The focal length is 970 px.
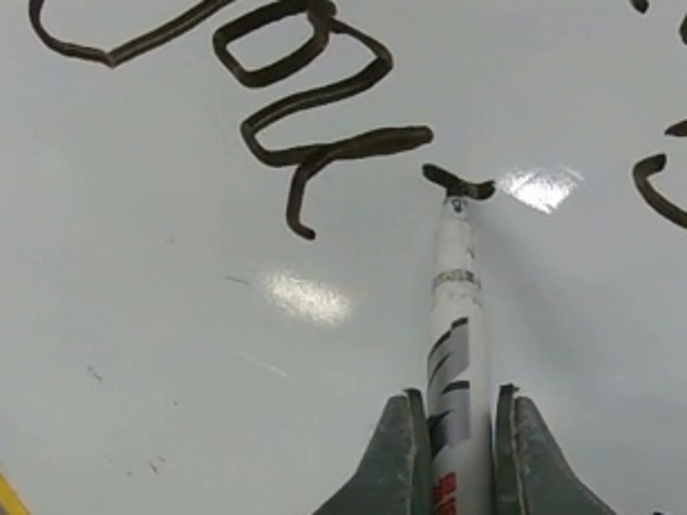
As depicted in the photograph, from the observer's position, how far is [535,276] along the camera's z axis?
18.9 cm

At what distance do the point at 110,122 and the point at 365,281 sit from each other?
0.07 metres

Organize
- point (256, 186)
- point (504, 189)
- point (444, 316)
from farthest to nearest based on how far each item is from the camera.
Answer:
1. point (256, 186)
2. point (504, 189)
3. point (444, 316)

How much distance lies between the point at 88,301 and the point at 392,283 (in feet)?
0.25

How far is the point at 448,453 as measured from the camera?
0.364 feet

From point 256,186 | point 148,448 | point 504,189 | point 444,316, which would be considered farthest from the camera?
point 148,448

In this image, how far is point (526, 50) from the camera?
0.579 feet

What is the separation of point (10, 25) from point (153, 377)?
82mm

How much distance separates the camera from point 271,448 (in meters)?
0.23

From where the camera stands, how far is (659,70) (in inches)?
6.61

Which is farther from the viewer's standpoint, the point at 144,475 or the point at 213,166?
the point at 144,475

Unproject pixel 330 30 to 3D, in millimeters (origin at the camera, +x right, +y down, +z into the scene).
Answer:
(-2, -44, 191)

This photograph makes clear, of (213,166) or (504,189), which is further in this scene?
(213,166)

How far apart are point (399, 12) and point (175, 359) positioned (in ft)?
0.32

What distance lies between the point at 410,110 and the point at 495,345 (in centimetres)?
5.0

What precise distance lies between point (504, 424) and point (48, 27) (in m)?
0.14

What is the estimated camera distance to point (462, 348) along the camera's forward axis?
0.15 m

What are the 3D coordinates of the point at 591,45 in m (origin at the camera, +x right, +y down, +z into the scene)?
(0.045, -0.038, 0.172)

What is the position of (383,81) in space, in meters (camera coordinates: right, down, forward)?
(0.008, -0.034, 0.190)

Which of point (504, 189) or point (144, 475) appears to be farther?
point (144, 475)

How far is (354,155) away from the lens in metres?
0.20

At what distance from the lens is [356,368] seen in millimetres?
211

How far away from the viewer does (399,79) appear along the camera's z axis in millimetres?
188
